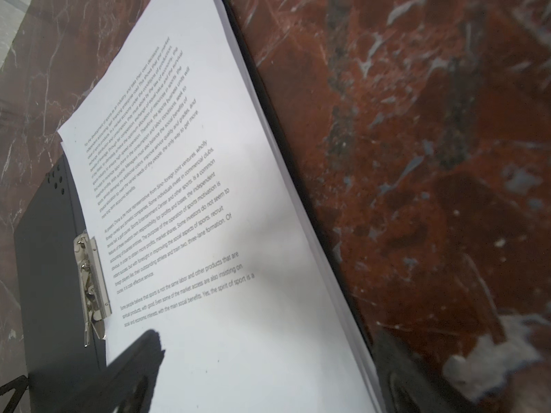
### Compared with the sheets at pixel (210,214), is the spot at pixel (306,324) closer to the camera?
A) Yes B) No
A) Yes

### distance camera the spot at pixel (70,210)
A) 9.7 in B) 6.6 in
A) 9.7 in

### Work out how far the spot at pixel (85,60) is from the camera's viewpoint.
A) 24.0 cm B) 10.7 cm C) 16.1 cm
A) 24.0 cm

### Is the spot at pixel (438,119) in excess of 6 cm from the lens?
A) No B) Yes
B) Yes

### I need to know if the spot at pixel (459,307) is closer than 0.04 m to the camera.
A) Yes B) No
B) No

